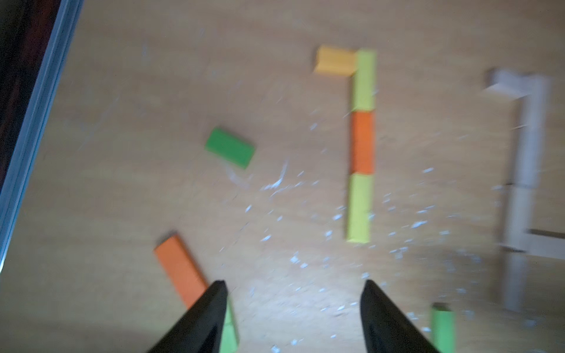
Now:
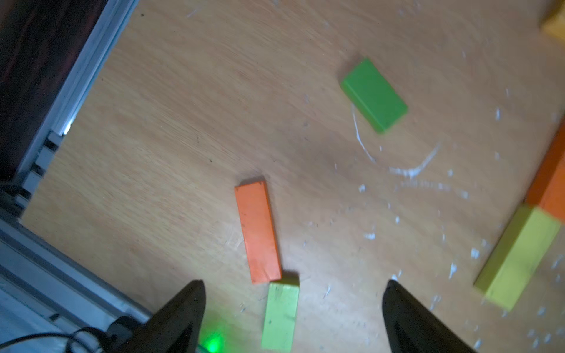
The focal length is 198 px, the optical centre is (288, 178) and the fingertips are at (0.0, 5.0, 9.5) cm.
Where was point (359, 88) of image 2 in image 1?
[217, 147]
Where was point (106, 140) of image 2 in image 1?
[39, 262]
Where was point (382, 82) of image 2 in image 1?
[230, 138]
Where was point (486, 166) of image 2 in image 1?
[320, 159]
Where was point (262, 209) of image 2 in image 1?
[180, 255]
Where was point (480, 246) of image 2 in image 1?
[338, 210]
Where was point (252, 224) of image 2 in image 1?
[176, 270]
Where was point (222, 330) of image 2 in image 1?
out of view
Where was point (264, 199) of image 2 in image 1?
[179, 247]
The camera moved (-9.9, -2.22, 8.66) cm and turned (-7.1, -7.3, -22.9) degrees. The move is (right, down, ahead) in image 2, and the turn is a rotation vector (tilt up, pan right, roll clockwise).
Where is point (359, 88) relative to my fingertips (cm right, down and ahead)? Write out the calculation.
Match in image 1: (217, 147)
Lens distortion: small
Without the rotation = (217, 147) rotated by (7.1, 7.3, 22.9) degrees = (264, 103)
Shift in x = 264 - 359 = -95 px
Pixels from centre = 264 - 288 = -24 px
Depth = (focal length · move right - pixels from centre · move ahead) / shift = (198 · (-9.9) - (-24) · 8.66) / (-95) = (-1960.2 - (-207.84)) / (-95) = -1752.36 / (-95) = 18.4 cm
Right of the camera ≈ 6.5 cm
Down from the camera ≈ -7.9 cm
From the fingertips = (right, down, depth) - fingertips = (6.5, -7.9, 18.4) - (0.0, 5.0, 9.5) = (6.5, -12.9, 8.9) cm
Is that point where the fingertips would close? no
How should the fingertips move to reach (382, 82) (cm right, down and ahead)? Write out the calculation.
Match in image 1: (230, 138)
Lens distortion: small
Without the rotation = (230, 138) rotated by (7.1, 7.3, 22.9) degrees = (279, 98)
Shift in x = 279 - 382 = -103 px
Pixels from centre = 279 - 288 = -9 px
Depth = (focal length · move right - pixels from centre · move ahead) / shift = (198 · (-9.9) - (-9) · 8.66) / (-103) = (-1960.2 - (-77.94)) / (-103) = -1882.26 / (-103) = 18.3 cm
Right of the camera ≈ 8.6 cm
Down from the camera ≈ -8.4 cm
From the fingertips = (right, down, depth) - fingertips = (8.6, -8.4, 18.3) - (0.0, 5.0, 9.5) = (8.6, -13.4, 8.8) cm
Is that point where the fingertips would close? no
